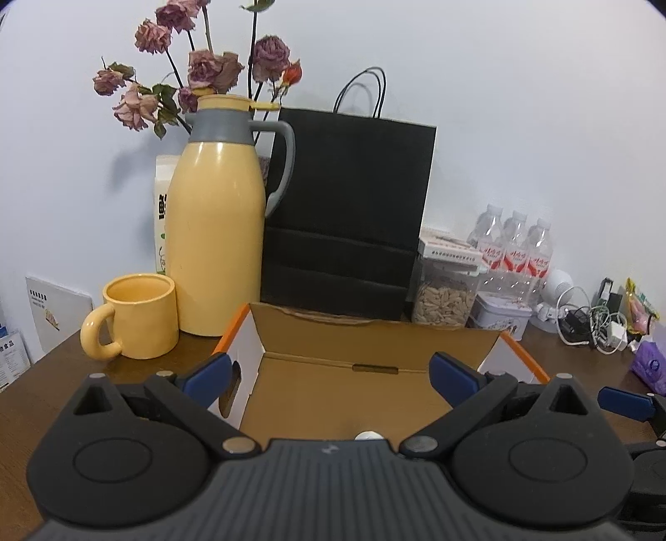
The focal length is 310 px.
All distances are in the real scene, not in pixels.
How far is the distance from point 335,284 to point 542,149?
522mm

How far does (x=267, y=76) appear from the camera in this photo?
364mm

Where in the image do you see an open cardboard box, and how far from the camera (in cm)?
[341, 387], 33.5 cm

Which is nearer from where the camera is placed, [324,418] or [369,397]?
[324,418]

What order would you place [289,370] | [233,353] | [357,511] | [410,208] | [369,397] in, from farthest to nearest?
[410,208], [289,370], [369,397], [233,353], [357,511]

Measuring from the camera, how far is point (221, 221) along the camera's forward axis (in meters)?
0.351

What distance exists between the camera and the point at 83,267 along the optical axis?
0.680 metres

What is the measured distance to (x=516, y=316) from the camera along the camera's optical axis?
0.481 metres

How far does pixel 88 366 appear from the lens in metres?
0.272

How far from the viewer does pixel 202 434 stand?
62mm

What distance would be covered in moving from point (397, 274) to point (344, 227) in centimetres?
11.4

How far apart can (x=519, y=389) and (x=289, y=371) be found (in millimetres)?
295

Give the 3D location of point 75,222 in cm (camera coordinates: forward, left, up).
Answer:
(64.0, 71.3, 15.4)

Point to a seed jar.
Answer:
(443, 300)

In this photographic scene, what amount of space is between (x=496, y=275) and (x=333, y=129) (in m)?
0.403

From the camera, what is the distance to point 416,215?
1.511 feet

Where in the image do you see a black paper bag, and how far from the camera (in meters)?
(350, 208), 0.477 meters

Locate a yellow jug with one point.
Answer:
(217, 233)

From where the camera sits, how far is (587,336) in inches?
20.06

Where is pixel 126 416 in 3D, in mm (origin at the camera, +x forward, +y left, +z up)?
(59, 51, -34)

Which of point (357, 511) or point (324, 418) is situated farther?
point (324, 418)
